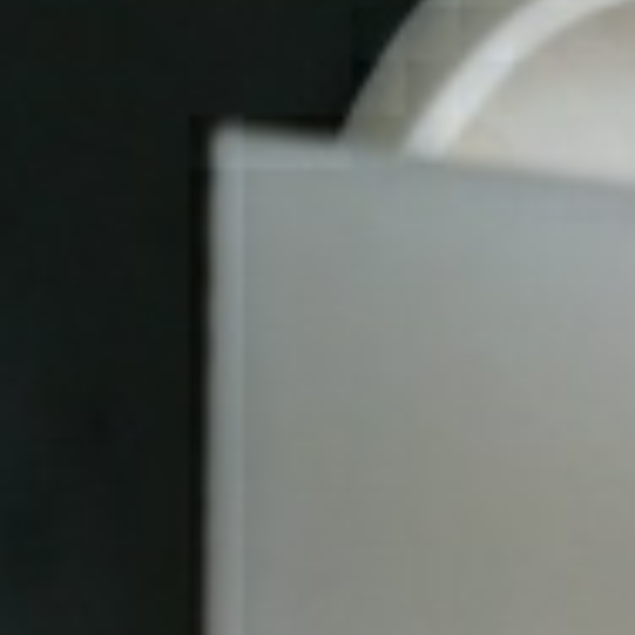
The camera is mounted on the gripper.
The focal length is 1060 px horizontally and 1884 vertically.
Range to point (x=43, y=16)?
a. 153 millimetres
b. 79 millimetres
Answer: a. 153 millimetres
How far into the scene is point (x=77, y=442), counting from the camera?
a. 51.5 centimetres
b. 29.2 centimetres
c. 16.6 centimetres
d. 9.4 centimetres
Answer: c. 16.6 centimetres
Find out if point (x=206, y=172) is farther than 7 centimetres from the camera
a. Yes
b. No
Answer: a. Yes
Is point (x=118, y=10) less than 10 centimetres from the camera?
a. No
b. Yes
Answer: a. No
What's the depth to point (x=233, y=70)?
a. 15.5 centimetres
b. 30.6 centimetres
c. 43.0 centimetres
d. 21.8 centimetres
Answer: a. 15.5 centimetres
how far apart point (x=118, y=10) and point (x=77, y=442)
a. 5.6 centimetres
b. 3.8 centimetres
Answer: b. 3.8 centimetres
